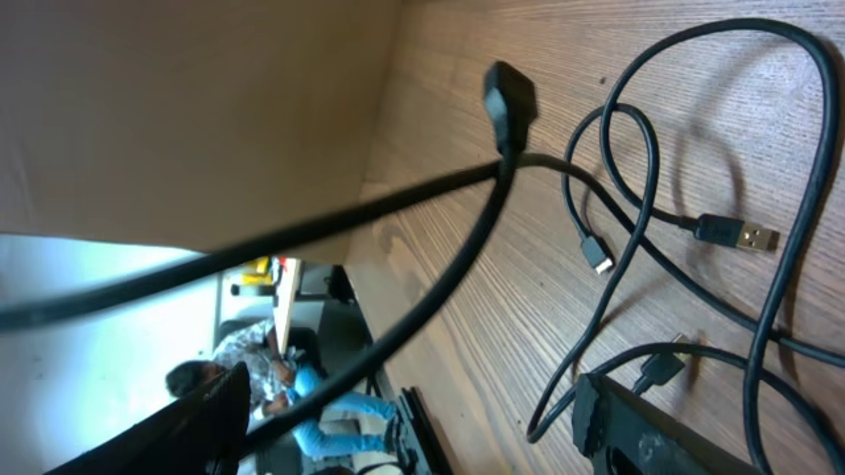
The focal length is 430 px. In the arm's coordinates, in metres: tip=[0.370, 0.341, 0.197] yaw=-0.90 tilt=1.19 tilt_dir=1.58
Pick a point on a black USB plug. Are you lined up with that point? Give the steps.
Black USB plug: at (726, 231)
Where the gripper would land if lowered straight down: (837, 355)
Offset right in the picture ≈ -0.036 m
Offset up in the picture ≈ 0.061 m
Picture right, in the arm's axes = (cos(yaw), sin(yaw)) = (cos(-0.90), sin(-0.90)) = (0.622, -0.783)
Picture up, in the arm's axes = (-sin(yaw), cos(yaw)) = (0.783, 0.622)
Move = offset right * picture right + offset up * picture up = -0.036 * (0.622, -0.783) + 0.061 * (0.783, 0.622) = (0.025, 0.066) m
Goal = tip + move = (0.370, 0.341) + (0.025, 0.066) = (0.395, 0.407) m
Length of the move = sqrt(0.025^2 + 0.066^2) = 0.071 m
Lined up (within 0.02 m)? 0.071 >= 0.02, so no
